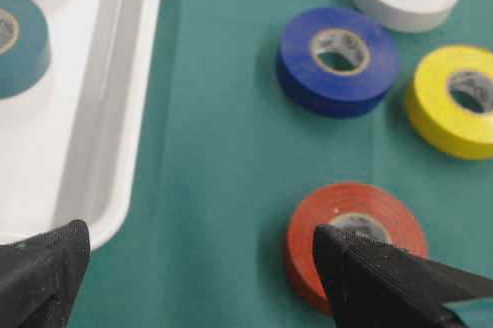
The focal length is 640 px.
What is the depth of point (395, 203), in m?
0.347
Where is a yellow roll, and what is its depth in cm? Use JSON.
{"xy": [456, 71], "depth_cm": 39.4}
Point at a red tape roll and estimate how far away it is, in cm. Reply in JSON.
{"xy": [362, 208], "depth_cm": 34.4}
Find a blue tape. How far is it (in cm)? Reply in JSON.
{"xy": [336, 95], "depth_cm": 37.6}
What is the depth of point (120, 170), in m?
0.313
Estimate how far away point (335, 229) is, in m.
0.155
